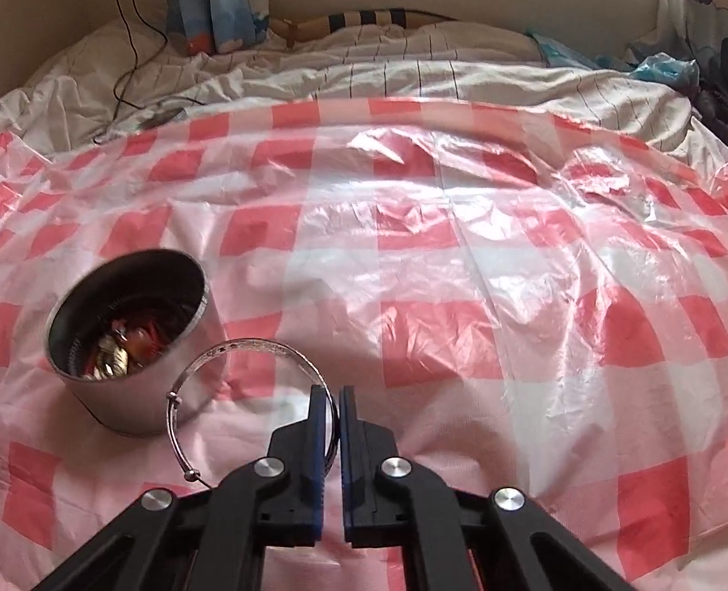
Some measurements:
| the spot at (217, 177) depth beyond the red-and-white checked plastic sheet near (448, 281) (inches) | 4 |
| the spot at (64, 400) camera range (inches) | 6 |
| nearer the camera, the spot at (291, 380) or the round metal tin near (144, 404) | round metal tin near (144, 404) |
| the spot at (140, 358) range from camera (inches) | 7 |
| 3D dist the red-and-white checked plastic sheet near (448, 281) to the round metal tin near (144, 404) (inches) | 7 |
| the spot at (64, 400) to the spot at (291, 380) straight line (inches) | 6 |
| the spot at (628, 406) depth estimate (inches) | 5 |
